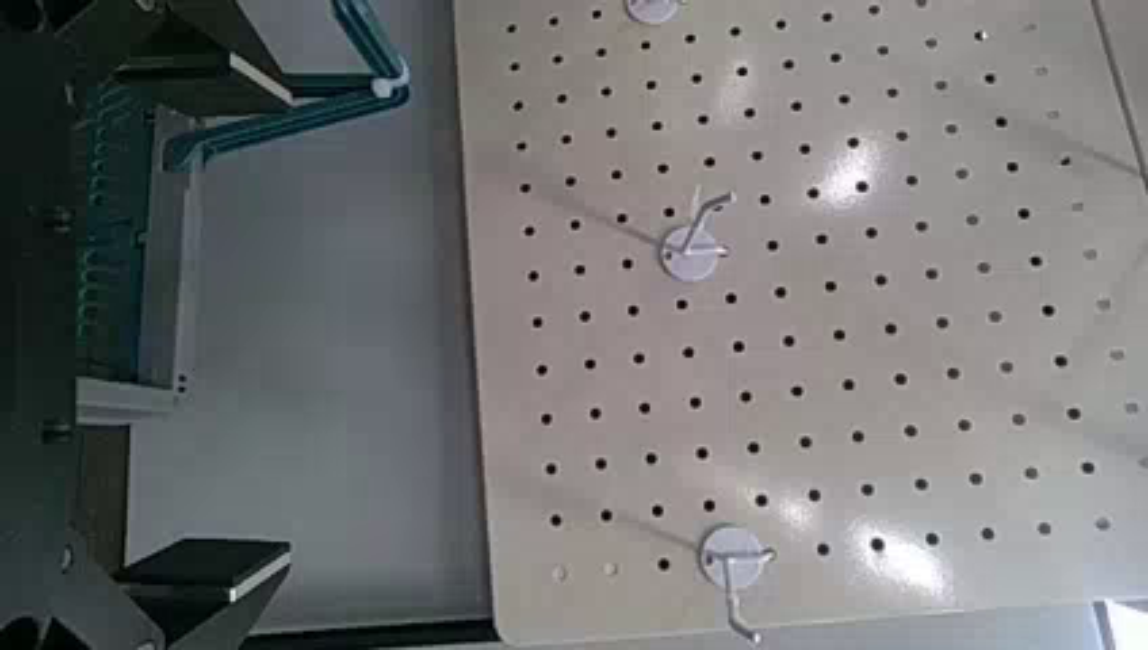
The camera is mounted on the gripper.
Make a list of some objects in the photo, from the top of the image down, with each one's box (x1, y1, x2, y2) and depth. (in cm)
white pegboard: [455, 0, 1148, 645], 33.8 cm
teal metal bracket: [162, 0, 412, 171], 28.1 cm
white metal hook: [661, 187, 736, 282], 34.8 cm
white metal hook: [701, 525, 777, 647], 32.0 cm

